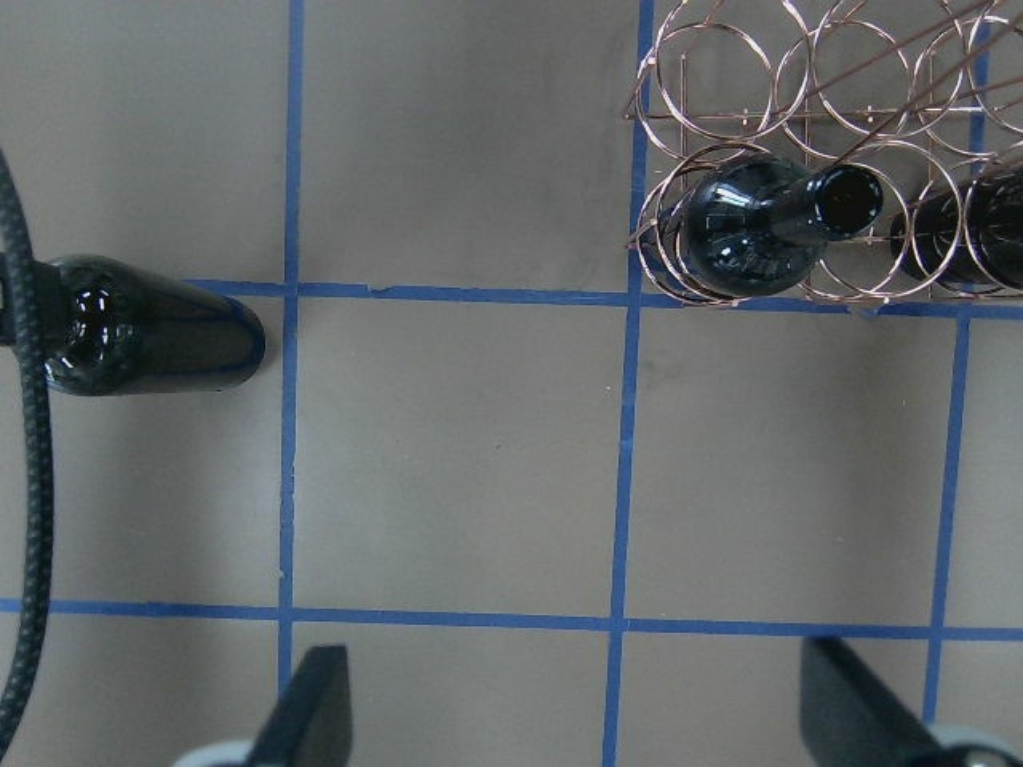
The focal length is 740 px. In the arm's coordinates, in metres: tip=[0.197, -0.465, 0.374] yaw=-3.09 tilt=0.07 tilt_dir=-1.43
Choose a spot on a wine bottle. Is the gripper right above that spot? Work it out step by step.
Wine bottle: at (758, 219)
Where the gripper would land: (537, 449)
Error right in the image ≈ 0.099 m
Error up in the image ≈ 0.127 m
Image right, in the arm's axes = (cos(yaw), sin(yaw)) = (cos(-3.09), sin(-3.09)) = (-0.999, -0.052)
Image up, in the arm's axes = (-sin(yaw), cos(yaw)) = (0.052, -0.999)
Move = error right × image right + error up × image up = 0.099 × (-0.999, -0.052) + 0.127 × (0.052, -0.999) = (-0.092, -0.132) m
New position = tip + move = (0.197, -0.465) + (-0.092, -0.132) = (0.105, -0.597) m
Distance to move = √((-0.092)² + (-0.132)²) = 0.161 m
Lined up (within 0.02 m)? 0.161 ≥ 0.02, so no
